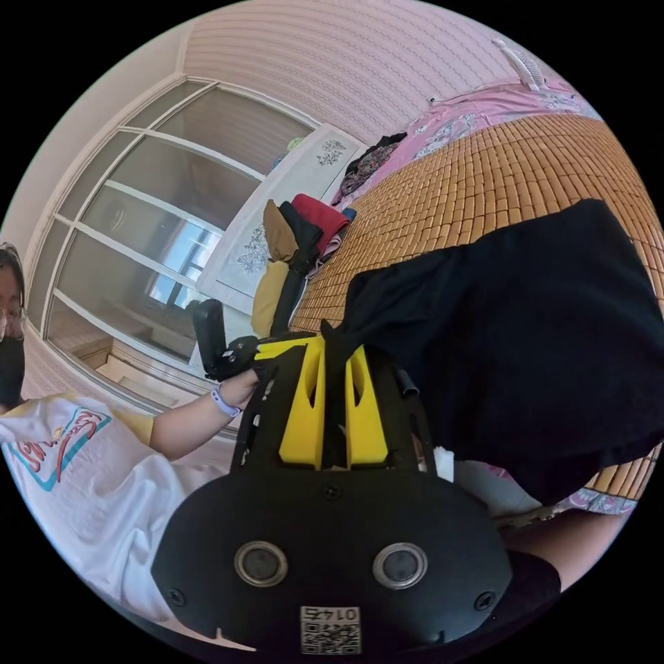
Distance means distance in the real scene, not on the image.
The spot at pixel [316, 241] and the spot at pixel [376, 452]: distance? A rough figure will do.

About 751 mm apart.

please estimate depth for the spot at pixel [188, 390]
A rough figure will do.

The spot at pixel [188, 390] sits about 1894 mm away.

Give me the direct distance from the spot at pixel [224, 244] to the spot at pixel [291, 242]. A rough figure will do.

625 mm or so.

